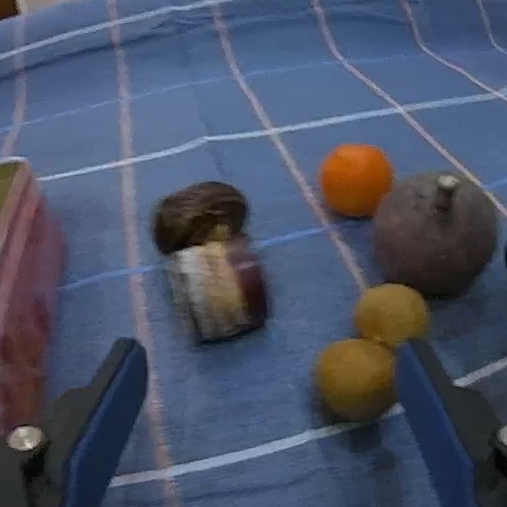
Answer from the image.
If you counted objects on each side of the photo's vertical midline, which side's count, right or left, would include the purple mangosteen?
right
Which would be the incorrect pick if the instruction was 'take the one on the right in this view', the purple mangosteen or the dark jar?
the dark jar
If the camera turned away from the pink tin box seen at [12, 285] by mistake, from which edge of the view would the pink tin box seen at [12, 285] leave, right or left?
left
